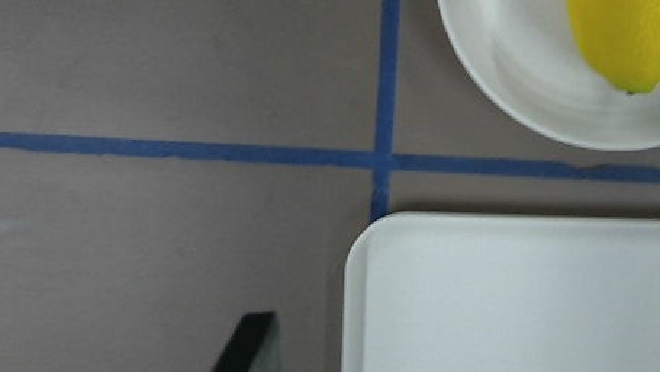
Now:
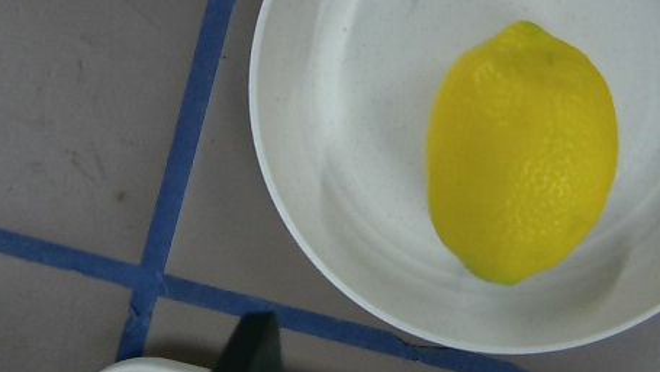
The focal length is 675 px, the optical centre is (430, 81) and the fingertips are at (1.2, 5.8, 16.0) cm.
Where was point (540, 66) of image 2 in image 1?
out of view
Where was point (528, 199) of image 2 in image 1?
[655, 16]
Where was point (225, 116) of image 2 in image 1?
[412, 29]
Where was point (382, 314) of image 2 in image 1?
[559, 137]
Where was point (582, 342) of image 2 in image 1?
out of view
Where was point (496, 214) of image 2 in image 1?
[635, 31]
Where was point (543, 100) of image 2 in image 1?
out of view
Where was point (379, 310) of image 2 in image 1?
[557, 134]
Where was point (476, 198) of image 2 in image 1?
[618, 25]
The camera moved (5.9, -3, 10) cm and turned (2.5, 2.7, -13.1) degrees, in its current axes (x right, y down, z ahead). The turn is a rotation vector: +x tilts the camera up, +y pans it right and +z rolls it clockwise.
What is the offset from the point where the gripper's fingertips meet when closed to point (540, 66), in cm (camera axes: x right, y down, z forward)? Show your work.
Same point in image 1: out of view, so can't triangulate
Estimated depth ~ 21.3 cm
Right of the camera = (x - centre x) * depth / focal length = (540 - 430) * 21.3 / 675 = 3.5 cm
Down from the camera = (y - centre y) * depth / focal length = (66 - 81) * 21.3 / 675 = -0.5 cm
Offset = (right, down, depth) - fingertips = (3.5, -0.5, 21.3) - (1.2, 5.8, 16.0) = (2.3, -6.3, 5.3) cm
Would closing now pinch that exact spot? no
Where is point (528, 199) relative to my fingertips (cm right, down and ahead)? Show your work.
Same point in image 1: (655, 16)
Lens distortion: small
With the camera's turn undone = (655, 16) rotated by (-2.5, -2.7, 13.1) degrees = (625, 94)
Shift in y = 94 - 199 = -105 px
Pixels from centre = 94 - 81 = 13 px
Depth = (focal length * move down - pixels from centre * move ahead) / shift = (675 * (-3) - 13 * 10) / (-105) = (-2025 - 130) / (-105) = -2155 / (-105) = 20.5 cm
Right of the camera = (x - centre x) * depth / focal length = (528 - 430) * 20.5 / 675 = 3.0 cm
Down from the camera = (y - centre y) * depth / focal length = (199 - 81) * 20.5 / 675 = 3.6 cm
Offset = (right, down, depth) - fingertips = (3.0, 3.6, 20.5) - (1.2, 5.8, 16.0) = (1.8, -2.2, 4.5) cm
Would closing now pinch that exact spot? no
